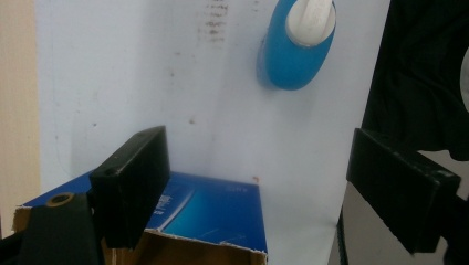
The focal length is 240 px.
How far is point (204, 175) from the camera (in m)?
0.388
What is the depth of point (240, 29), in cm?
34.3
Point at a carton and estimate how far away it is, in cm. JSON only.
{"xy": [204, 230], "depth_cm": 24.5}
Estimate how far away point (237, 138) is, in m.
0.374
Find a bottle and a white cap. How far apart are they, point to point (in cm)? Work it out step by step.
Bottle: pixel (296, 42), depth: about 17.2 cm
White cap: pixel (311, 14), depth: about 15.5 cm
Difference across the image: about 1.3 cm
Depth difference = 17.2 - 15.5 = 1.7 cm
Straight-line distance = sqrt(difference across the image^2 + depth difference^2) = sqrt(1.3^2 + 1.7^2) = 2.1 cm
